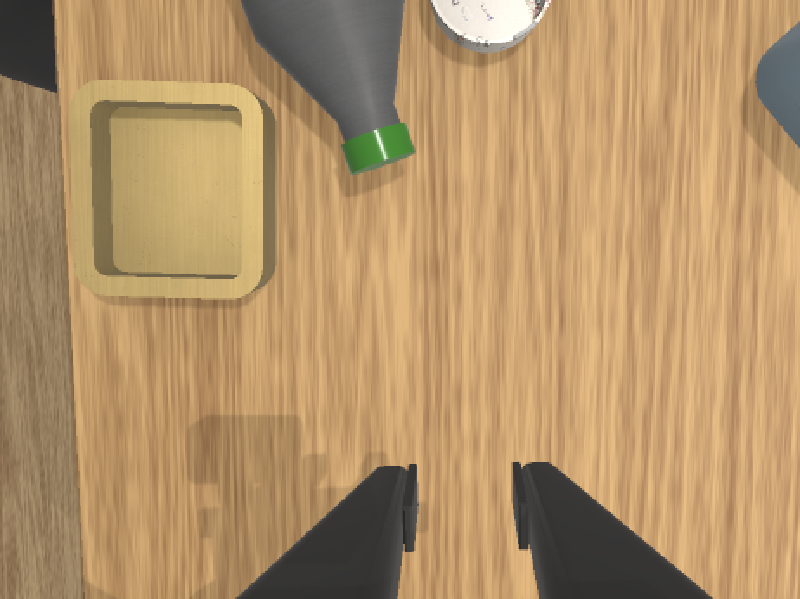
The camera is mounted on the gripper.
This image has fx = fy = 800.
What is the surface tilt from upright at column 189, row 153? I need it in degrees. 90°.
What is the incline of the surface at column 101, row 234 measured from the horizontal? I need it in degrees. 89°.
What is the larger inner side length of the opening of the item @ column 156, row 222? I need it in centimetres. 7.6 centimeters.
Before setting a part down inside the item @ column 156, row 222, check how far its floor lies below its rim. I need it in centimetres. 2.2 centimeters.
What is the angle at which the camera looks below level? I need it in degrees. 84°.
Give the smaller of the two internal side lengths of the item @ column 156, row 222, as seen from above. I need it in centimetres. 6.5 centimeters.
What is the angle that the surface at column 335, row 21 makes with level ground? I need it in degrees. 26°.
